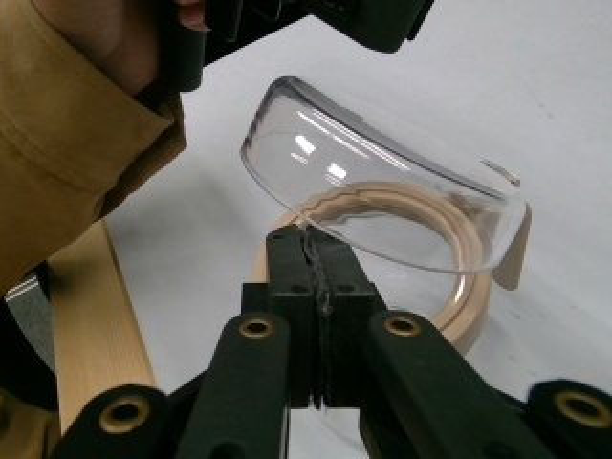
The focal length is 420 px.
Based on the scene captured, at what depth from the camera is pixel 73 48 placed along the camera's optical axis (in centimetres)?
17.8

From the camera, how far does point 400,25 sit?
14.8 cm

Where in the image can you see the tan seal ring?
[446, 278]

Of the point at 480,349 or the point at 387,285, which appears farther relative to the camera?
the point at 387,285

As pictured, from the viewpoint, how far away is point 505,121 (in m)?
0.314

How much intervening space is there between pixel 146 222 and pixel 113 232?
28mm

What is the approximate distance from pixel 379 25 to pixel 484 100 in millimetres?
217

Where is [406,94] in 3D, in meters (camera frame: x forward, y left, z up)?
(0.361, -0.084, 0.114)

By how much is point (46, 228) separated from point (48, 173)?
0.039 metres

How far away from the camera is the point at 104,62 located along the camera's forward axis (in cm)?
19.3

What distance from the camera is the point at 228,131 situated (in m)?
0.382

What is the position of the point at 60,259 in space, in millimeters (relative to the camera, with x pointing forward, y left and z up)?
(325, 203, -25)

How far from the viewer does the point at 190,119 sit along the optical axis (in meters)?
0.409

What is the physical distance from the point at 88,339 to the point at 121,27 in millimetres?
199

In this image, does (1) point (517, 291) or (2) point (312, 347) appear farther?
(1) point (517, 291)

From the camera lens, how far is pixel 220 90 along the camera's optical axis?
1.426 ft

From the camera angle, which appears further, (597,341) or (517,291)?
(517,291)

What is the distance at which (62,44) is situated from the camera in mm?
175
